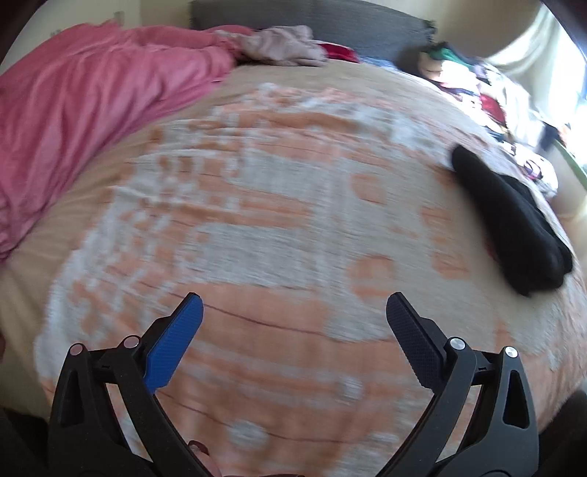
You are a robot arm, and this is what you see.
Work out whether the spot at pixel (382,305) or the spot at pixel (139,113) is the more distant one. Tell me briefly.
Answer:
The spot at pixel (139,113), I'd say.
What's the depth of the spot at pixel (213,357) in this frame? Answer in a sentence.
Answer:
Its depth is about 122 mm.
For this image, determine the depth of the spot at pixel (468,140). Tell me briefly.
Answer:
Maybe 463 mm.
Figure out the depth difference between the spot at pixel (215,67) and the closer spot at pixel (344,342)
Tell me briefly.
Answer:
380 mm more distance.
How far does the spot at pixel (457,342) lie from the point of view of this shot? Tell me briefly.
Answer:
Maybe 60 mm.
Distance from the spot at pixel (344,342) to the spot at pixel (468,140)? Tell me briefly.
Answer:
665 mm or so.
